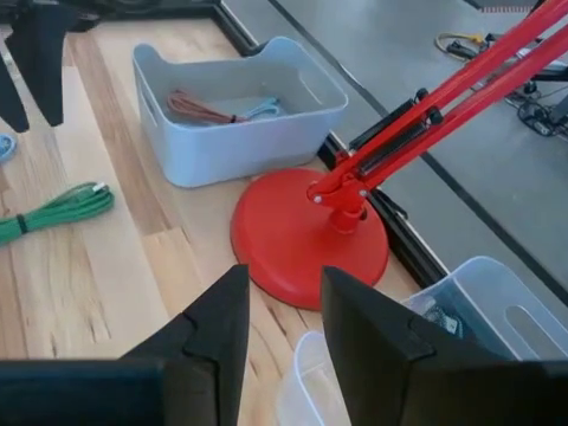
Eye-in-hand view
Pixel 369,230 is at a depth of 37 centimetres.
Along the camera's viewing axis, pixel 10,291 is 27 centimetres out.
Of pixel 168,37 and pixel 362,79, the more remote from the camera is pixel 362,79.
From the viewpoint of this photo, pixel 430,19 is 354 centimetres away.
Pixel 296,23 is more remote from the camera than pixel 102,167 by 249 centimetres.
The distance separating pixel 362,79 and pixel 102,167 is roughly 248 centimetres.
